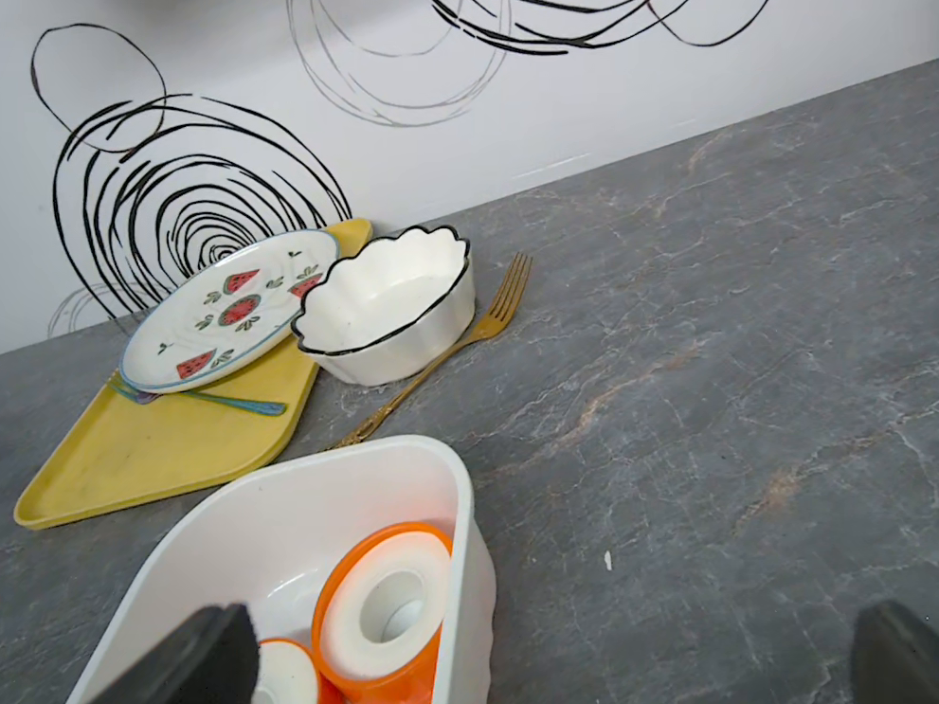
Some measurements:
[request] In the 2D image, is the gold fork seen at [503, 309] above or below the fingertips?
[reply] In the 2D image, the gold fork seen at [503, 309] is above the fingertips.
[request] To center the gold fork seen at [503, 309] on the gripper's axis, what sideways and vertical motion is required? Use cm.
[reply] The sideways and vertical offset from the gripper's axis to the gold fork seen at [503, 309] is 3.9 cm left and 14.3 cm down.
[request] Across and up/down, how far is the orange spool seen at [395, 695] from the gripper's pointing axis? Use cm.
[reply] The gripper should go 6.4 cm left and 16.9 cm down.
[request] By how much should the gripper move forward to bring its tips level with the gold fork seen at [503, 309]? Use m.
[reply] 0.346 m more.
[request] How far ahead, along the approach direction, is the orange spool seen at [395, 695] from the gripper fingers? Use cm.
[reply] I'd say 9.6 cm.
